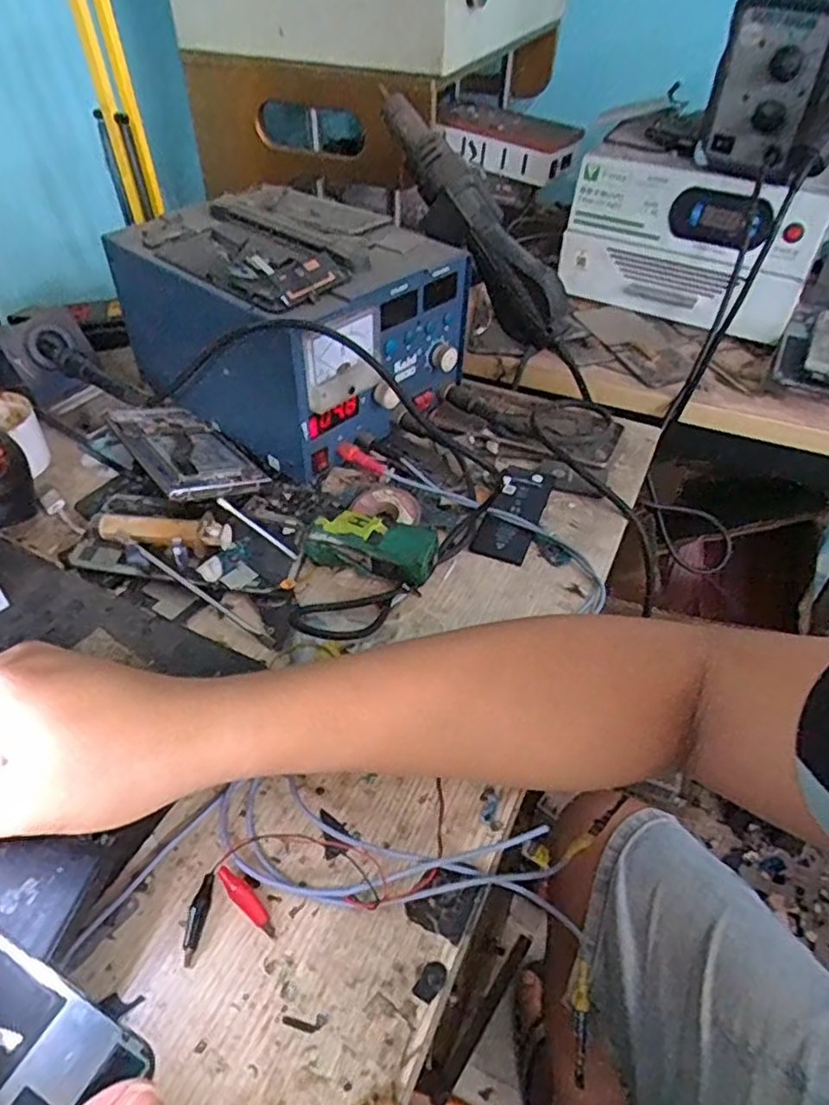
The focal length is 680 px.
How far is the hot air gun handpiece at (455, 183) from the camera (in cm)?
54.8
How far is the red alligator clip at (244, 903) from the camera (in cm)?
31.4
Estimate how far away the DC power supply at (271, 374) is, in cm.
55.2
